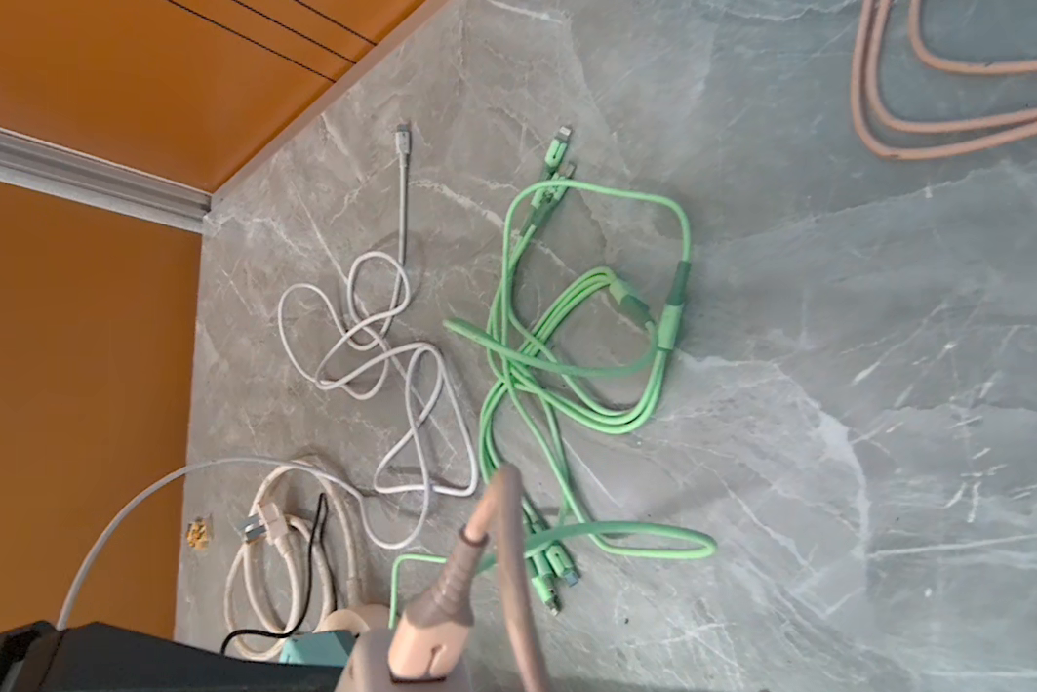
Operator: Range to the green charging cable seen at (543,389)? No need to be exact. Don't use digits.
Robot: Thirty-seven centimetres
